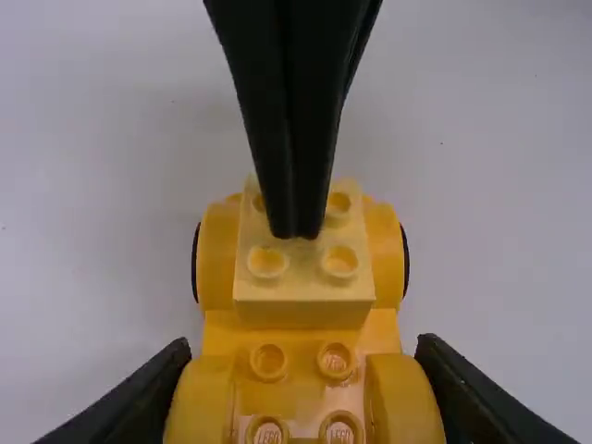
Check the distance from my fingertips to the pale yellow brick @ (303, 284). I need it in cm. 2.7
